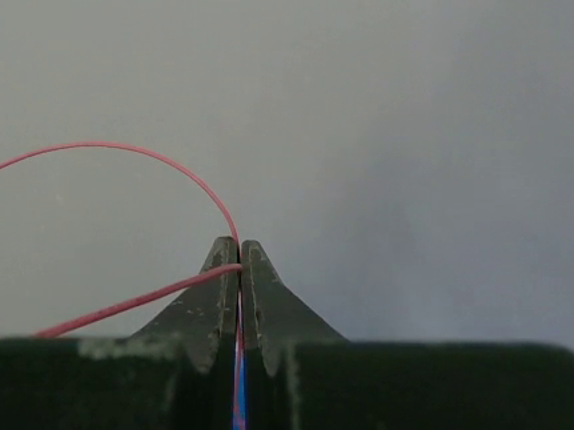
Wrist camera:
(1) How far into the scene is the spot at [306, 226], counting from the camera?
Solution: 28.3cm
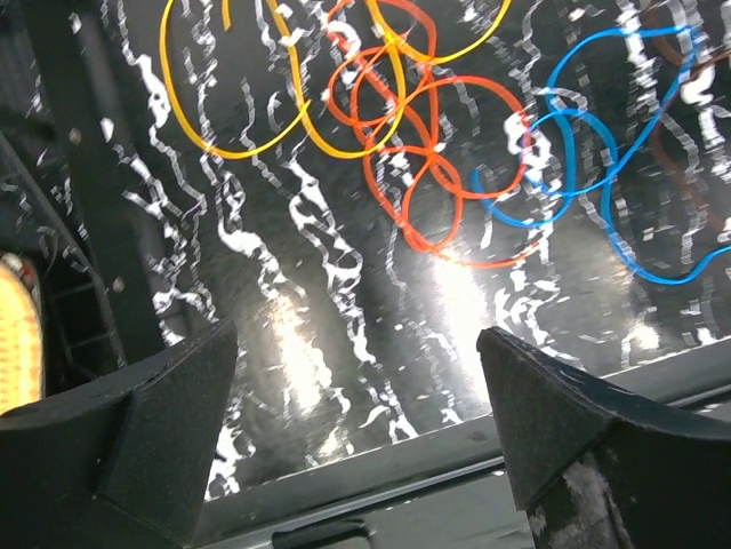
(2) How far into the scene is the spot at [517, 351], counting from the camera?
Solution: 11.9cm
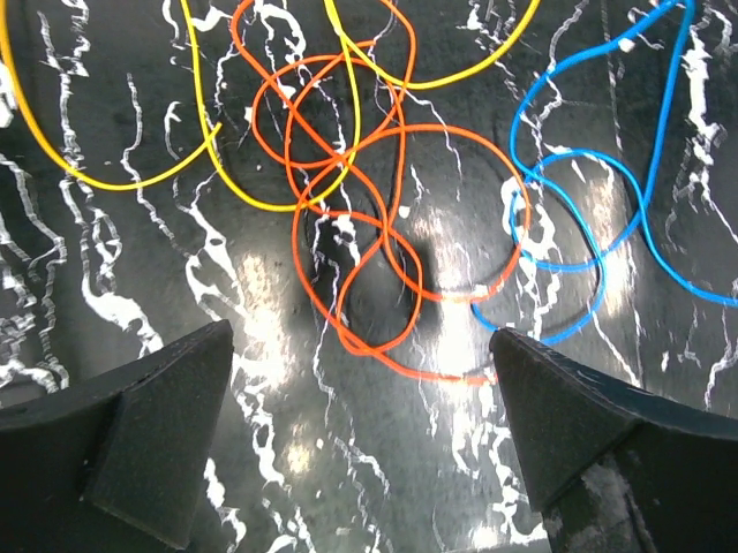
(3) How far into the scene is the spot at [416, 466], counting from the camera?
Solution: 24.7cm
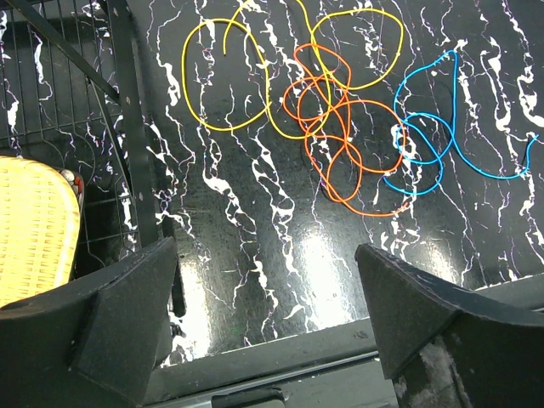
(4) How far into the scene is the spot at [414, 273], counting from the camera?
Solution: 10.6cm
